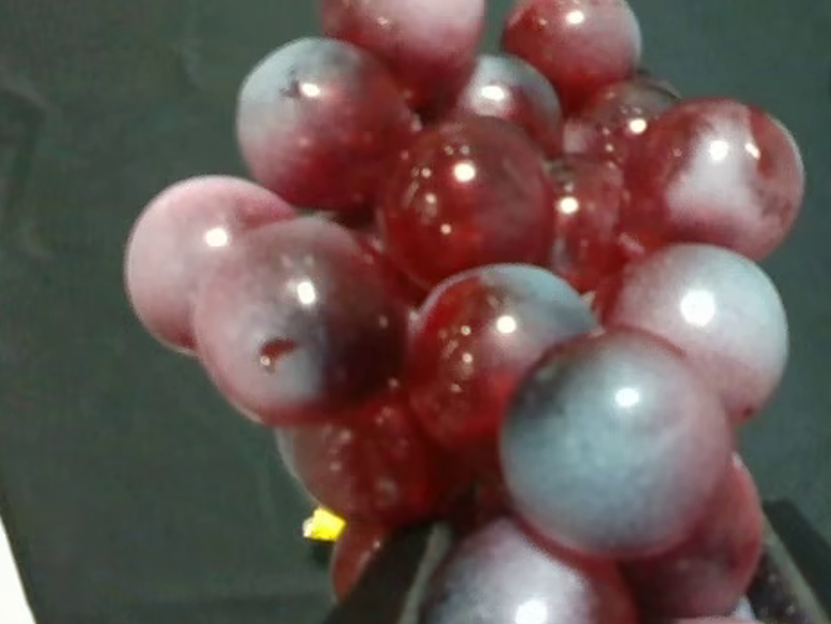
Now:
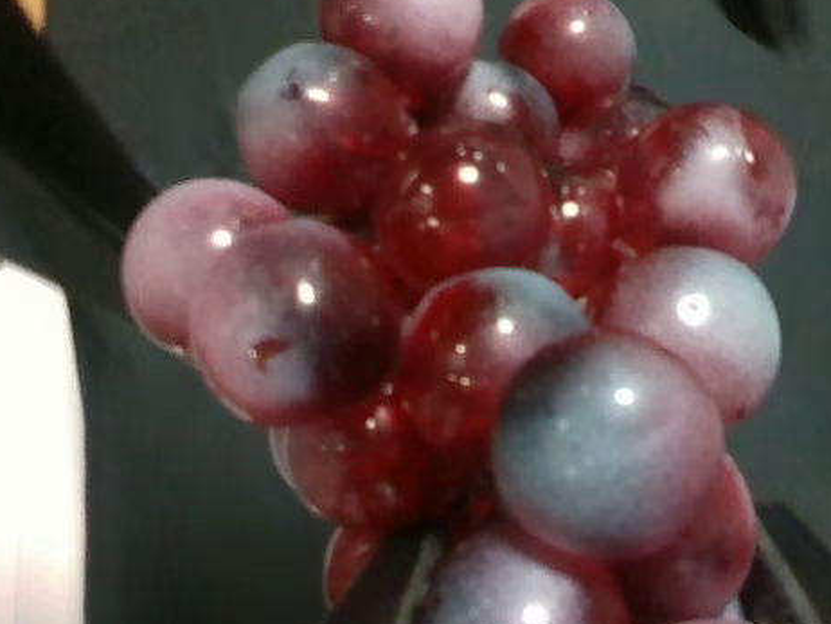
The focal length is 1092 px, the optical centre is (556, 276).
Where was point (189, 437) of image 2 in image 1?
[83, 417]
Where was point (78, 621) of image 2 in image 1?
[32, 619]
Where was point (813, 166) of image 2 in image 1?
out of view
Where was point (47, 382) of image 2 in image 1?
out of view
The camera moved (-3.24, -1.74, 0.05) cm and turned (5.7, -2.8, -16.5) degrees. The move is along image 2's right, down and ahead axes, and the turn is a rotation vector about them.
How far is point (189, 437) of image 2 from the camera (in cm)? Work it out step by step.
Same point in image 1: (83, 417)
Lens distortion: small
Corrected for the turn = (83, 417) rotated by (-5.7, 2.8, 16.5) degrees = (104, 391)
Shift in x = 104 - 189 = -85 px
Pixels from centre = 104 - 556 = -452 px
Depth = (focal length * move right - pixels from centre * move ahead) / shift = (1092 * (-3.24) - (-452) * 0.05) / (-85) = (-3538.08 - (-22.6)) / (-85) = -3515.48 / (-85) = 41.4 cm
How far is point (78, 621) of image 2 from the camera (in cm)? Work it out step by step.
Same point in image 1: (32, 619)
Lens distortion: small
Corrected for the turn = (32, 619) rotated by (-5.7, 2.8, 16.5) degrees = (-10, 572)
Shift in x = -10 - 78 = -88 px
Pixels from centre = -10 - 556 = -566 px
Depth = (focal length * move right - pixels from centre * move ahead) / shift = (1092 * (-3.24) - (-566) * 0.05) / (-88) = (-3538.08 - (-28.3)) / (-88) = -3509.78 / (-88) = 39.9 cm
